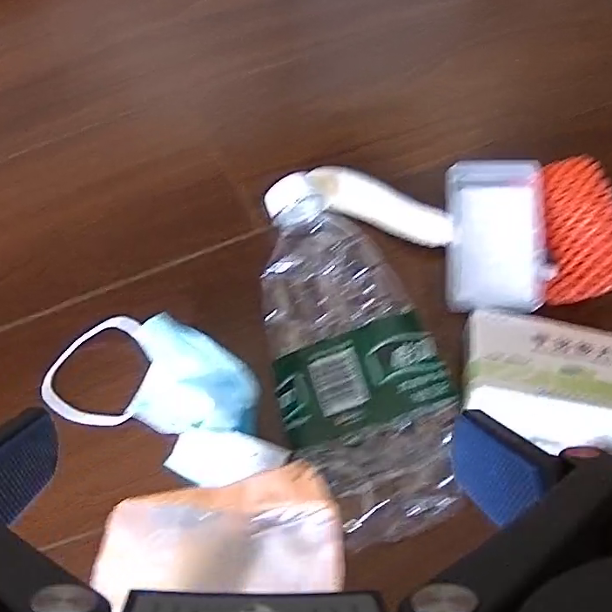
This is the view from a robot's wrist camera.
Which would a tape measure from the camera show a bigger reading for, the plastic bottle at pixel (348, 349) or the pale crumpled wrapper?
the plastic bottle

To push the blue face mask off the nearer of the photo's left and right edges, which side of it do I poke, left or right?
right

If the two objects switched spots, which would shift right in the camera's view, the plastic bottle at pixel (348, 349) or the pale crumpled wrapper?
the pale crumpled wrapper

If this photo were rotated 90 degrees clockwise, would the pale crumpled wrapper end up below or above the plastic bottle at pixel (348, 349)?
above

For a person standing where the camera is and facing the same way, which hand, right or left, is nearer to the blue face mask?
left

